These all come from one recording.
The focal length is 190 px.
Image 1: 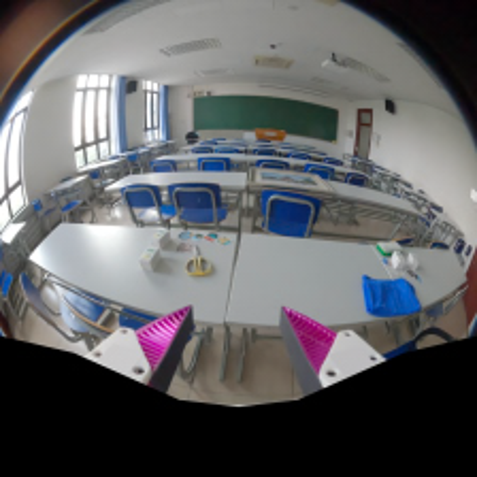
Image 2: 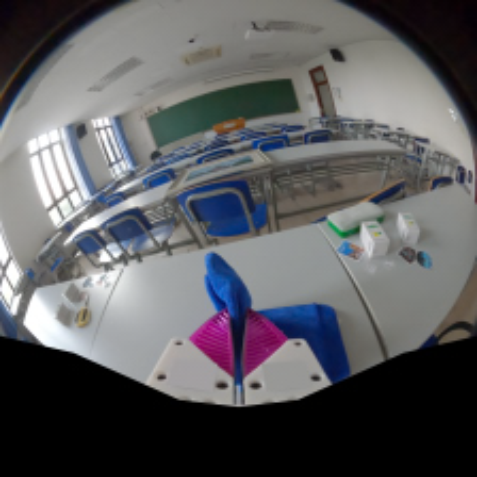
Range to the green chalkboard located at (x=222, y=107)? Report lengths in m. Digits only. 5.39
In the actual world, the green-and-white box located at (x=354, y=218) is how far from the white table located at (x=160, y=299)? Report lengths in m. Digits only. 0.50
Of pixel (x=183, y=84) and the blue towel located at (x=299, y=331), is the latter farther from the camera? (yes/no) No.
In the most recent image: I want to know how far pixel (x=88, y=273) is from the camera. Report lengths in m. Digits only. 2.18
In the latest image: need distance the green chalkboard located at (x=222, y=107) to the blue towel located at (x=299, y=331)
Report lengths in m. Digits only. 7.03
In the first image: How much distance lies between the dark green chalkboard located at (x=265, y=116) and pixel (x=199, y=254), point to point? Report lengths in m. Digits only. 6.89
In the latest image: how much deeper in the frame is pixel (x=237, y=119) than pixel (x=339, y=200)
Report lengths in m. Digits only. 2.89
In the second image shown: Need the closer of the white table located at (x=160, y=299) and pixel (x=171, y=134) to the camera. white table located at (x=160, y=299)
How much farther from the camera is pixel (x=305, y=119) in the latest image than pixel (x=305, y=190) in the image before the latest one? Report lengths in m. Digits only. 4.52
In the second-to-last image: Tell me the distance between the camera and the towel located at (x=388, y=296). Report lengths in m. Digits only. 0.43
